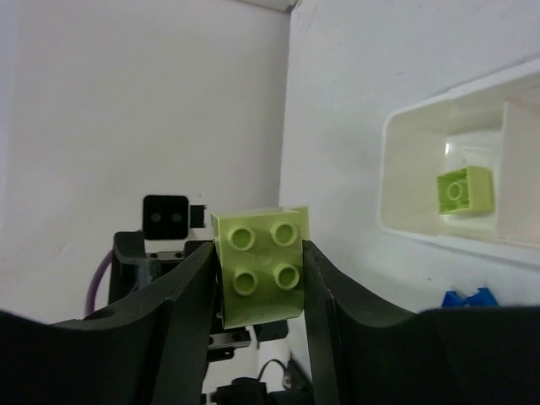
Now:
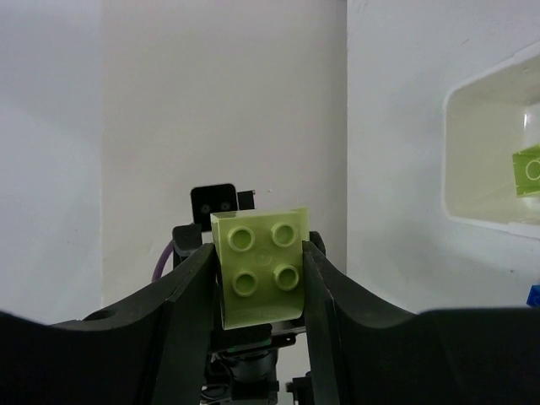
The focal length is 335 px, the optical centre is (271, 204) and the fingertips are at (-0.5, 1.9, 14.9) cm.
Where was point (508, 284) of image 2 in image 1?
[424, 291]
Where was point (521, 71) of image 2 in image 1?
[451, 105]
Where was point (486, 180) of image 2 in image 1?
[415, 198]
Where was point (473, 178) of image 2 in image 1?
[405, 195]
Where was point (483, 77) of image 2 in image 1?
[421, 107]
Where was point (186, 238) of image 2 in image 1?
[130, 245]
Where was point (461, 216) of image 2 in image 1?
[395, 228]
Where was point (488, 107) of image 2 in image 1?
[420, 134]
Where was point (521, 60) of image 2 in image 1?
[454, 96]
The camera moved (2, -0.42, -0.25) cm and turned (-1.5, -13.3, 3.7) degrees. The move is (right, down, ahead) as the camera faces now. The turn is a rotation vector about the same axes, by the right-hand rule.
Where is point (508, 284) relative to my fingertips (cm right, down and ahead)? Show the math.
Same point in image 1: (424, 291)
Lens distortion: small
Corrected for the turn = (424, 291) rotated by (1.5, 13.3, -3.7) degrees = (536, 280)
Shift in x = 536 - 508 = 28 px
Pixels from centre = 536 - 271 = 265 px
Depth = (focal length * move right - pixels from centre * move ahead) / shift = (335 * 2 - 265 * (-0.25)) / 28 = (670 - (-66.25)) / 28 = 736.25 / 28 = 26.3 cm
Right of the camera ≈ 18.9 cm
Down from the camera ≈ 6.4 cm
From the fingertips = (right, down, depth) - fingertips = (18.9, 6.4, 26.3) - (-0.5, 1.9, 14.9) = (19.4, 4.5, 11.4) cm
Is that point where the fingertips would close? no
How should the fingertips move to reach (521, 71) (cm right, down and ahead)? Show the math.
Same point in image 1: (451, 105)
Lens distortion: small
Corrected for the turn = (451, 105) rotated by (1.5, 13.3, -3.7) degrees = (561, 61)
Shift in x = 561 - 521 = 40 px
Pixels from centre = 561 - 271 = 290 px
Depth = (focal length * move right - pixels from centre * move ahead) / shift = (335 * 2 - 290 * (-0.25)) / 40 = (670 - (-72.5)) / 40 = 742.5 / 40 = 18.6 cm
Right of the camera ≈ 14.1 cm
Down from the camera ≈ -7.5 cm
From the fingertips = (right, down, depth) - fingertips = (14.1, -7.5, 18.6) - (-0.5, 1.9, 14.9) = (14.6, -9.4, 3.7) cm
Is that point where the fingertips would close? no
